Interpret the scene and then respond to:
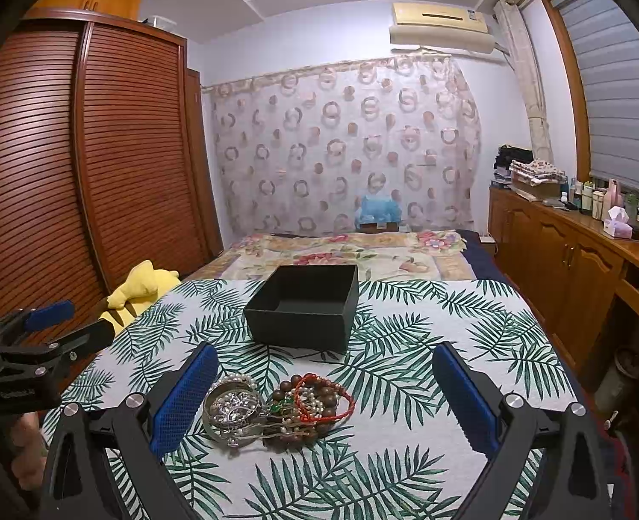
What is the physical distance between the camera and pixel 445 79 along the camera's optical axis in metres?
1.595

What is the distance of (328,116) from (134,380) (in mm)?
2173

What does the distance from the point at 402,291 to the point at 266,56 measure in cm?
242.8

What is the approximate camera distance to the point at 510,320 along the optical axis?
0.293 m

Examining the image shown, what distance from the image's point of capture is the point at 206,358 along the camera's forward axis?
0.322 ft

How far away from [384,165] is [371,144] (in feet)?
0.694

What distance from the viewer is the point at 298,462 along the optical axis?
0.178m

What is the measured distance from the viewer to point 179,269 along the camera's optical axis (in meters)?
1.251

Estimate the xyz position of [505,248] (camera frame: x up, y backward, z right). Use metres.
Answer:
(0.101, -1.650, 1.416)

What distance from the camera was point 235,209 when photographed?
240.3cm

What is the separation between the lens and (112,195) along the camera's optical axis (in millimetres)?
809

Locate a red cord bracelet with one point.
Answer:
[322,400]

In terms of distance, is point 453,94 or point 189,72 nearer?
point 453,94

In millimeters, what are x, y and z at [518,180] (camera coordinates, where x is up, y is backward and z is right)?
(558, -1357, 1347)

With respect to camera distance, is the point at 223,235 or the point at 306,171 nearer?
the point at 306,171

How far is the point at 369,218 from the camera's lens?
2114 millimetres

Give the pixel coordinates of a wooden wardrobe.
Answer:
(92, 153)

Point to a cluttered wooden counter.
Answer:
[584, 248]

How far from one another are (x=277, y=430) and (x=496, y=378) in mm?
235

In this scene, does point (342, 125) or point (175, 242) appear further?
point (342, 125)
